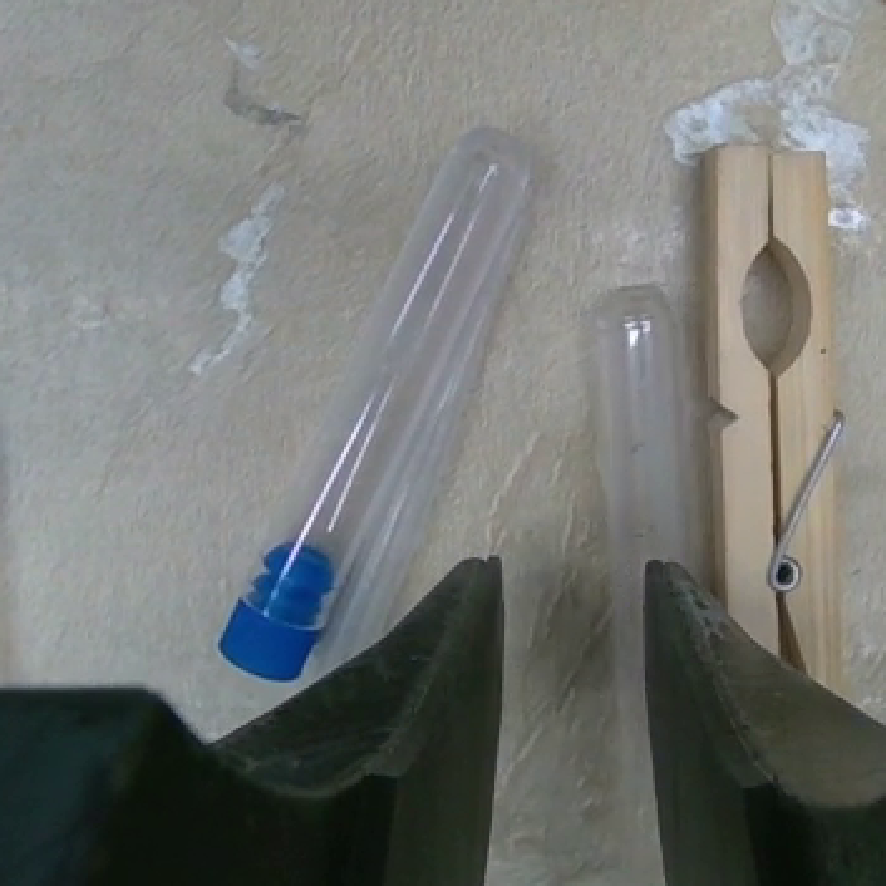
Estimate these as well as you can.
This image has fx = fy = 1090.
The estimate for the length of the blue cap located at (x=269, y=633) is 1.9cm.
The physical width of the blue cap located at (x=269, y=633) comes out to 1.1cm.
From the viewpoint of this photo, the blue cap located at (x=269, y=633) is 15.3cm away.
